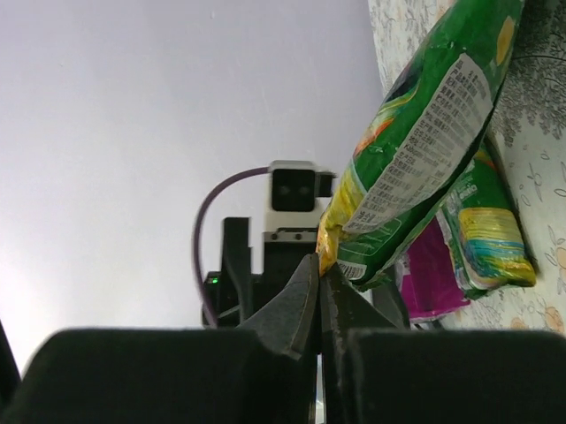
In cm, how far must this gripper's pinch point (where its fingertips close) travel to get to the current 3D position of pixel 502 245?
12.9

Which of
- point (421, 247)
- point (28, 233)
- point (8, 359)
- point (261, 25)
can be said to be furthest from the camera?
point (8, 359)

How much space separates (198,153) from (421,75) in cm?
69.1

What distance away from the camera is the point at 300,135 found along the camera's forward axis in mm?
728

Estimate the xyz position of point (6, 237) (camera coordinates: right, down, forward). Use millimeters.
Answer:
(-579, 54, 864)

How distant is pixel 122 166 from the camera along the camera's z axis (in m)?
0.792

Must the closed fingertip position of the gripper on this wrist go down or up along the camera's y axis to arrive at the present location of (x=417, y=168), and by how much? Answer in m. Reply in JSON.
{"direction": "up", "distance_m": 0.034}

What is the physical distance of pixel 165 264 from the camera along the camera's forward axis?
2.701ft

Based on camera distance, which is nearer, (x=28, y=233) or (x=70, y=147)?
(x=70, y=147)

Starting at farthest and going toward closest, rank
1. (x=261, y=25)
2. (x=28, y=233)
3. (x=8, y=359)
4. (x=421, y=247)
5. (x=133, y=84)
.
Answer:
(x=8, y=359) → (x=28, y=233) → (x=133, y=84) → (x=261, y=25) → (x=421, y=247)

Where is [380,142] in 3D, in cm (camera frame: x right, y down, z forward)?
(2.9, -2.0, 11.1)

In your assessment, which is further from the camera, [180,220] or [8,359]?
[8,359]

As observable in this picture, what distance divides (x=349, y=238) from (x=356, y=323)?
52mm

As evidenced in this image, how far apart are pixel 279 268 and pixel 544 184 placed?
202 mm

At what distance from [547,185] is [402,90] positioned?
118 millimetres

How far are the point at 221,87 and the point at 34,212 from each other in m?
0.476

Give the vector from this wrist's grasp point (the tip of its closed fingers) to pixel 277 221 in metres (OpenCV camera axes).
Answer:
(-0.019, -0.012, 0.187)

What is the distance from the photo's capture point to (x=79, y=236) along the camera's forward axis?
0.839 meters

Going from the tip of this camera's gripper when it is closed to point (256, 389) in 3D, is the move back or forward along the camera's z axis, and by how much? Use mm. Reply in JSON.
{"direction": "back", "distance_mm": 113}

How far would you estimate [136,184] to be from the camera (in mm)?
795

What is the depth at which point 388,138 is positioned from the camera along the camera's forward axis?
0.361 ft

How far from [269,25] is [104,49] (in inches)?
12.30

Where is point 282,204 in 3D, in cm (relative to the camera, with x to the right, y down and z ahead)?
(0.1, -0.7, 34.0)

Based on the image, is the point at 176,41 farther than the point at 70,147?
No

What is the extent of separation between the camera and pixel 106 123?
778mm

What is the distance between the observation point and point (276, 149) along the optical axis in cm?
74.0

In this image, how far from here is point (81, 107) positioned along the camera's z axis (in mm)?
779
